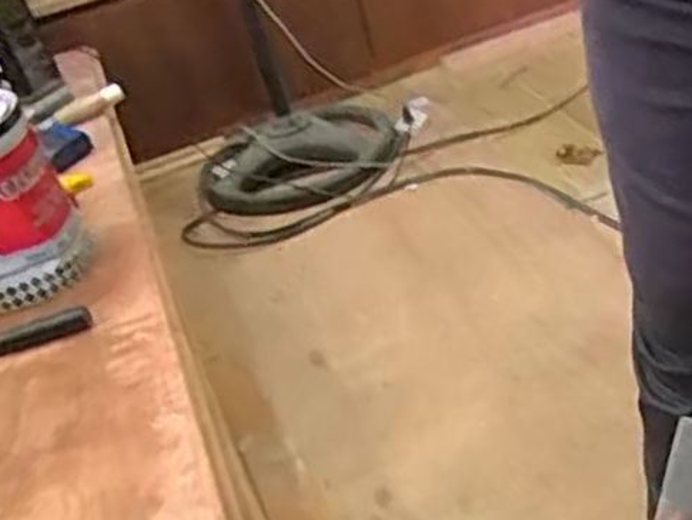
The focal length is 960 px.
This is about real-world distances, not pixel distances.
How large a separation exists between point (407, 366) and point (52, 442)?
61.2 cm

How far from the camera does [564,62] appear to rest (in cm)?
210.1

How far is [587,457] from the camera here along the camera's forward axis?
1.121m

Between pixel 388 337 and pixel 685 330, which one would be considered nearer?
pixel 685 330

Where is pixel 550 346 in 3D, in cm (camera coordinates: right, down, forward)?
(30.3, 12.8, 139.3)

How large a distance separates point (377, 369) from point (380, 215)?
40.3cm

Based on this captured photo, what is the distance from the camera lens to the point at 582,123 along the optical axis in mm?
1876

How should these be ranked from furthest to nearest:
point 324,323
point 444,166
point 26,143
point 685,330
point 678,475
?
point 444,166
point 324,323
point 26,143
point 685,330
point 678,475

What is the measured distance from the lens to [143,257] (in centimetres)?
121.0

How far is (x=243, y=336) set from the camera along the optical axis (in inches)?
60.36

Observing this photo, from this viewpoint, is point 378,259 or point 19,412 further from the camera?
point 378,259

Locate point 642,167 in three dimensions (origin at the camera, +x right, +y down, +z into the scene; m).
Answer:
(0.189, -0.060, 0.595)

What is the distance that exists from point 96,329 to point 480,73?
50.61 inches

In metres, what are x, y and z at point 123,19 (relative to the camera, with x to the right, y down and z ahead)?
(-0.415, -0.458, 1.984)

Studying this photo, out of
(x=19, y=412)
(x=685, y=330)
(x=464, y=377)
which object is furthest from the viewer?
(x=464, y=377)

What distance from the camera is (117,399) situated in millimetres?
995

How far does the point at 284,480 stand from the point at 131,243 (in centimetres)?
35.3

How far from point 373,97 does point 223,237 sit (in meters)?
0.525

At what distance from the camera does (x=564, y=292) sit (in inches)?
57.92

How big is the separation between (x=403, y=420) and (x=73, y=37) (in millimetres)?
1004

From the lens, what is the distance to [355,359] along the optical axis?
1.489 metres

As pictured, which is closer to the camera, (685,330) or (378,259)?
(685,330)

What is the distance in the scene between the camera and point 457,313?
60.35 inches
